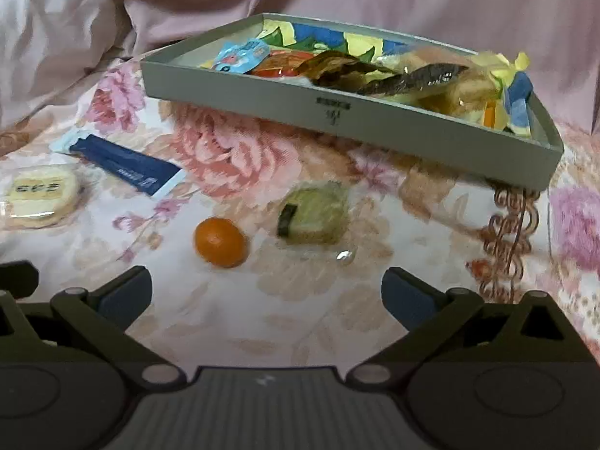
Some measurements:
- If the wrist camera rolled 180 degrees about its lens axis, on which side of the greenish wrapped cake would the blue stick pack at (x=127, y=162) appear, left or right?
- right
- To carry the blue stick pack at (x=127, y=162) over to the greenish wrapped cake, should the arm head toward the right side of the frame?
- yes
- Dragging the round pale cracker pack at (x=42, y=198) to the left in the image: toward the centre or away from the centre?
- away from the centre
